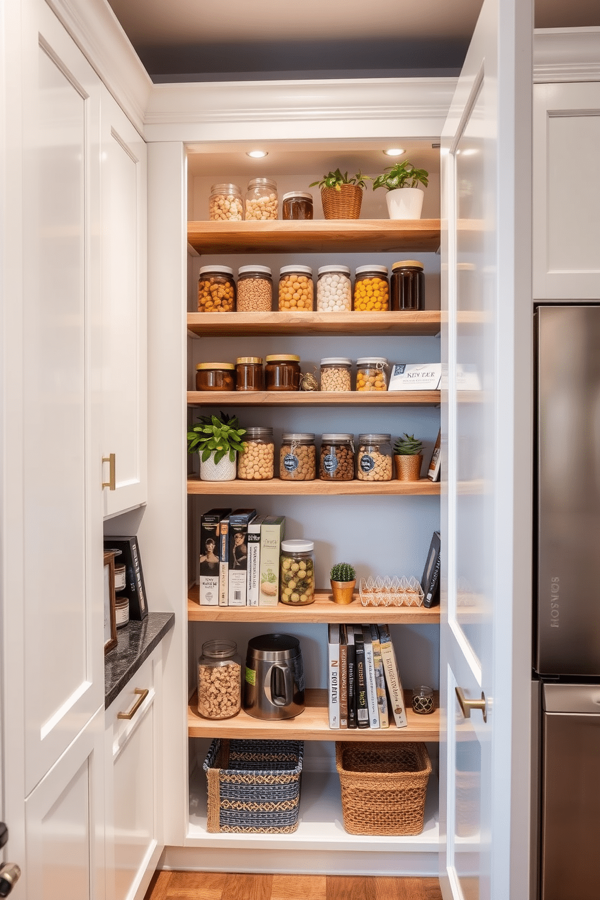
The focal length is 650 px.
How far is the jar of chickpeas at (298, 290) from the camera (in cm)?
204.5
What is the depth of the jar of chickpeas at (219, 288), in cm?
206.4
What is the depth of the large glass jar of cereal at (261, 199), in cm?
203.9
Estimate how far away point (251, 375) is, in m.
2.053
